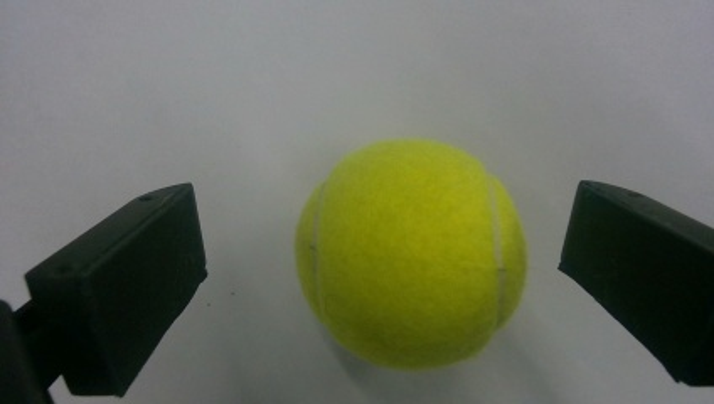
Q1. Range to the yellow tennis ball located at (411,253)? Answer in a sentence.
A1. It's roughly 0.080 m from the lens.

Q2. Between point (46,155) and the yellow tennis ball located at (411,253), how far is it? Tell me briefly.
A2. Around 0.167 m, point to point.

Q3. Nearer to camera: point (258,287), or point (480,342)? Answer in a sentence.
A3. The closer one is point (480,342).

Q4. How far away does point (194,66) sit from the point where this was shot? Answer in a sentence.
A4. Point (194,66) sits about 0.161 m away.

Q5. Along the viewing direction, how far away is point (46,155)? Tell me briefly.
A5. Roughly 0.156 m.

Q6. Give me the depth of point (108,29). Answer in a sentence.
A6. It's roughly 0.165 m from the lens.

